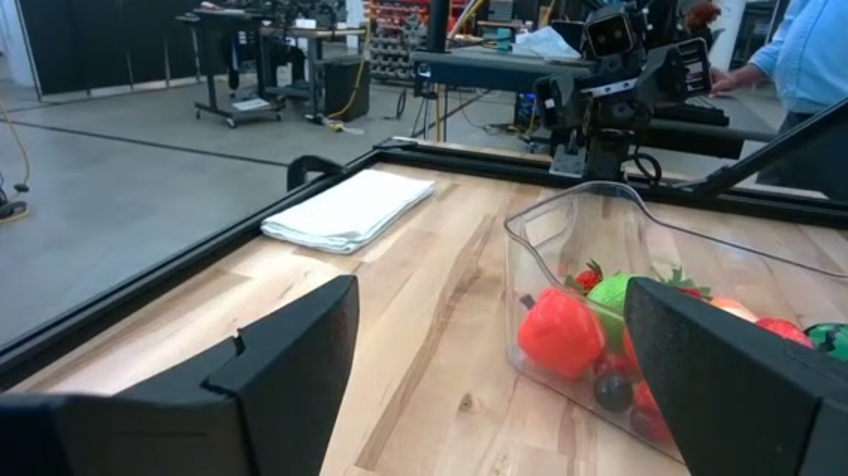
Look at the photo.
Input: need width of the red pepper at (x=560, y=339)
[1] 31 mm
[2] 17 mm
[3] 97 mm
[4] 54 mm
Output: [4]
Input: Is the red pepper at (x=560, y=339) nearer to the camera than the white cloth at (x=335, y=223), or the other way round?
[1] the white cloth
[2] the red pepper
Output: [2]
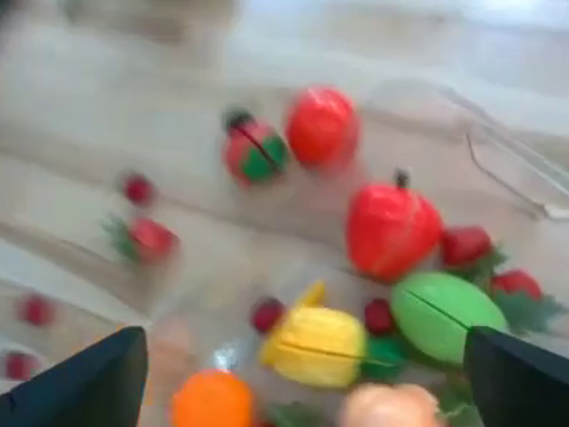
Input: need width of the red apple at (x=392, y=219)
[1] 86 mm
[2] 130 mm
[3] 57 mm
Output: [3]
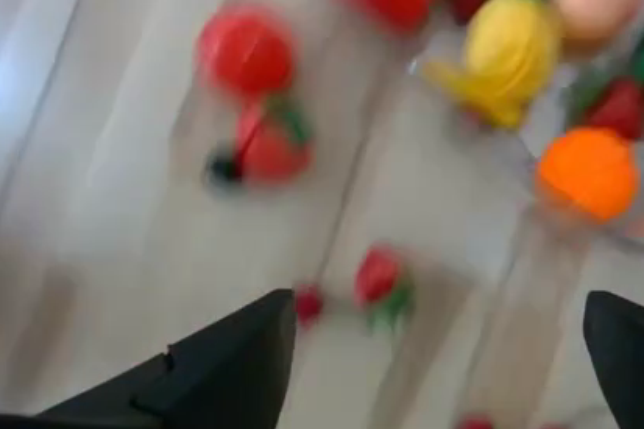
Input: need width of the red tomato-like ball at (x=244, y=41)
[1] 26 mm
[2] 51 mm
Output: [2]
